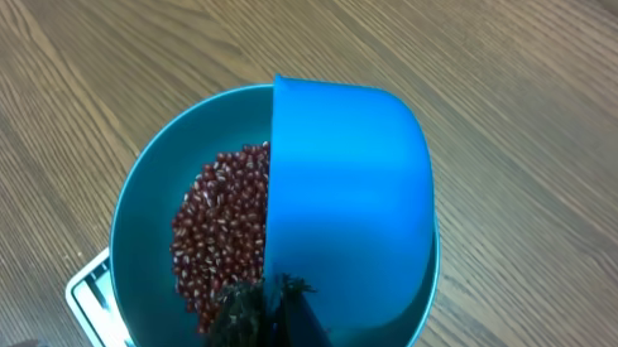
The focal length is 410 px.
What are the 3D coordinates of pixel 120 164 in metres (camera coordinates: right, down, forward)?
(-0.153, -0.007, 0.322)

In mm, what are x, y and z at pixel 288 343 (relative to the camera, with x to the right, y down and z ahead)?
(-3, 27, 66)

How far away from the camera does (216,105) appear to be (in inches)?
9.04

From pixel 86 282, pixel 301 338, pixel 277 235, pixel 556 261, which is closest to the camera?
pixel 301 338

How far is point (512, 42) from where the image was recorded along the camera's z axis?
13.75 inches

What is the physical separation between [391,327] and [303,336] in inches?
6.47

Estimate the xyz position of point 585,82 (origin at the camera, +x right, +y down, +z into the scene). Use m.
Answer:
(0.221, -0.073, 0.341)

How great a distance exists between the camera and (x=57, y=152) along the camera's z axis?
32.4 centimetres

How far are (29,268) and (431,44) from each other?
37.0cm

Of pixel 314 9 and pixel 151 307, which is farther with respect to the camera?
pixel 314 9

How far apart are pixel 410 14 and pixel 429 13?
1.6 centimetres

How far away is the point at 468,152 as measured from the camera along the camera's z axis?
0.327 metres

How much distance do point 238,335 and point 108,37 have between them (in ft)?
1.182

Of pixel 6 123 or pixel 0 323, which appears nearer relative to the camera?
pixel 0 323

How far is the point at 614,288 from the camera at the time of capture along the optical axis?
11.99 inches

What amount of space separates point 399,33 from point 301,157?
0.944 feet

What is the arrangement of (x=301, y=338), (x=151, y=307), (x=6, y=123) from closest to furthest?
(x=301, y=338), (x=151, y=307), (x=6, y=123)

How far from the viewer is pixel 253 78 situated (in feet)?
1.115

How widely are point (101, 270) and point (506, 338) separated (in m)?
0.286

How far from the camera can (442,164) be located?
0.324 meters

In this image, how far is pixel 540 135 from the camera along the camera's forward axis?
13.00 inches

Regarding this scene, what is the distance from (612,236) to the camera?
0.313 meters

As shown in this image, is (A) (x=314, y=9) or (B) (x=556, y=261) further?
(A) (x=314, y=9)
